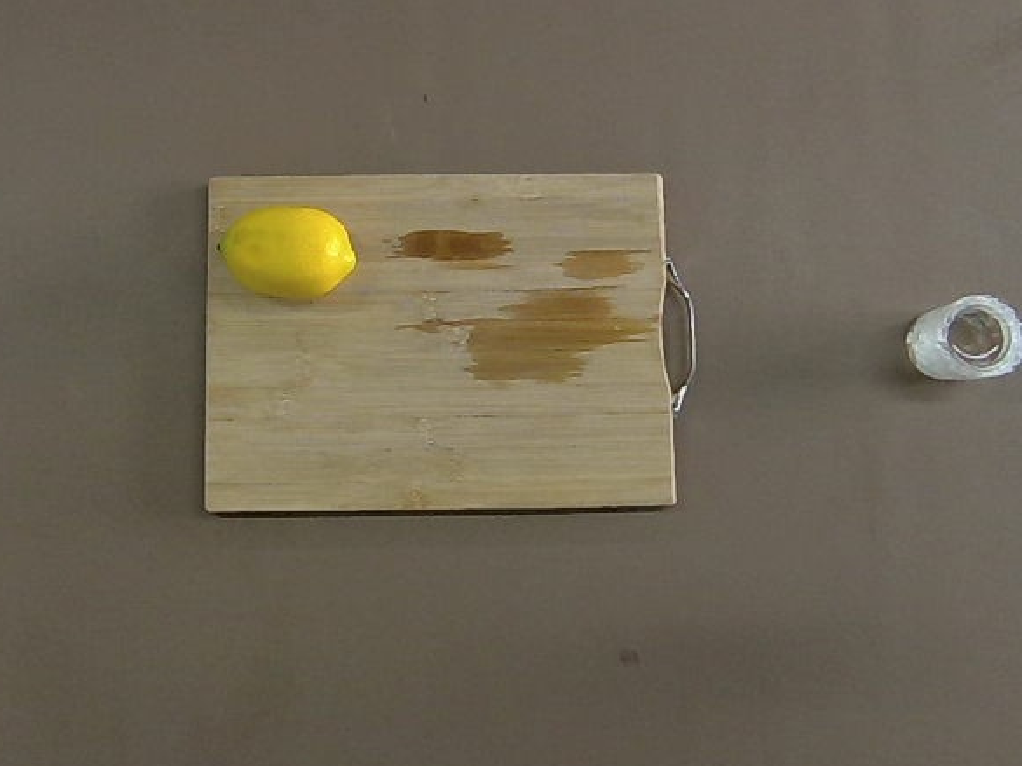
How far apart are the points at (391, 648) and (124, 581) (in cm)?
19.6
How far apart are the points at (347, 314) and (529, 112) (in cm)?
20.7
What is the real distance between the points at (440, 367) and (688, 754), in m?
0.325
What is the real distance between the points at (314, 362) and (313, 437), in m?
0.054
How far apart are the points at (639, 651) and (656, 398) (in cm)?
18.0
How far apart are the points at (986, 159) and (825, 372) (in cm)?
20.3
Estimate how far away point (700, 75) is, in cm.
91.3
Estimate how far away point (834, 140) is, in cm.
90.0
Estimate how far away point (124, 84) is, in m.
0.898
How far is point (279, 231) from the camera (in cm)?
81.3
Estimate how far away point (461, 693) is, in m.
0.846
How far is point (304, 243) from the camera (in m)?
0.813
